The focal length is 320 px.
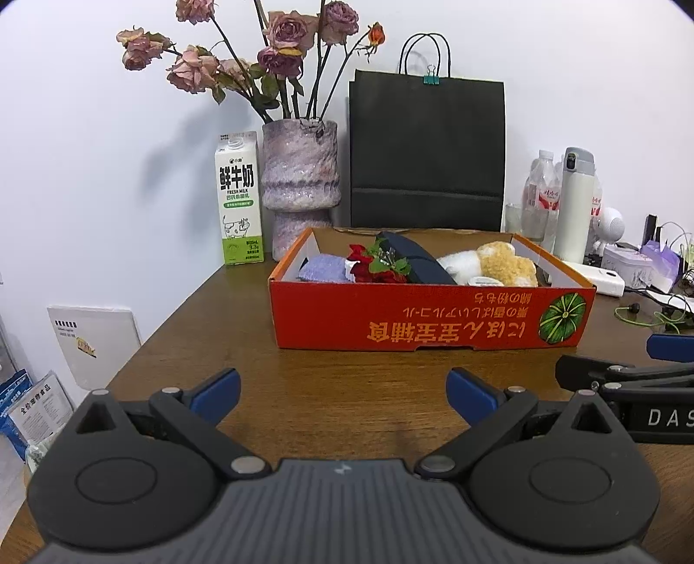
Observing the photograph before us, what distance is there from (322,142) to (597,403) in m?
0.490

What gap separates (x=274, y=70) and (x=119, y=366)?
3.002 ft

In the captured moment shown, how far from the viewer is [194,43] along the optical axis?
1.573 feet

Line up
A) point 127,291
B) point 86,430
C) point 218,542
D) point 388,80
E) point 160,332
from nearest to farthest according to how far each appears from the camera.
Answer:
point 218,542 → point 86,430 → point 160,332 → point 388,80 → point 127,291

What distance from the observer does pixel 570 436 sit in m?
0.058

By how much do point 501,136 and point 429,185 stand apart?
15.1 cm

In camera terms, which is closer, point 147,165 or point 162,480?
point 162,480

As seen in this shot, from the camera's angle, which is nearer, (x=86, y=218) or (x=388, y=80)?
(x=388, y=80)

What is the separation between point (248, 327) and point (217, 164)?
307 mm

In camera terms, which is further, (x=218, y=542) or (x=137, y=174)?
(x=137, y=174)

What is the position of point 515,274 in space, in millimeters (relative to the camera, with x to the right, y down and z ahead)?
(186, -17, 316)

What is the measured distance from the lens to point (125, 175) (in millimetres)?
594

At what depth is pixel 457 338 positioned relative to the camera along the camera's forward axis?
0.944ft

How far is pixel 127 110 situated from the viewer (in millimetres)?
533

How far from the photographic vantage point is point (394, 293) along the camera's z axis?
27.1 centimetres

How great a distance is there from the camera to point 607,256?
0.456m

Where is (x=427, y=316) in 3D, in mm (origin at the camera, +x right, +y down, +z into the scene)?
(73, 23, 279)

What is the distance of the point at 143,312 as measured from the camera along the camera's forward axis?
732 millimetres

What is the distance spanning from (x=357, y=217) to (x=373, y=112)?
0.570 ft

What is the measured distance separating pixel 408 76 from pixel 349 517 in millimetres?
560

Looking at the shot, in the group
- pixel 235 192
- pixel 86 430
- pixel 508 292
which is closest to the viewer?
pixel 86 430

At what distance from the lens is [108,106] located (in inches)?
20.65

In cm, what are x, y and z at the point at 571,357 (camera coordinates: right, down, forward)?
(11.8, 3.4, 13.5)
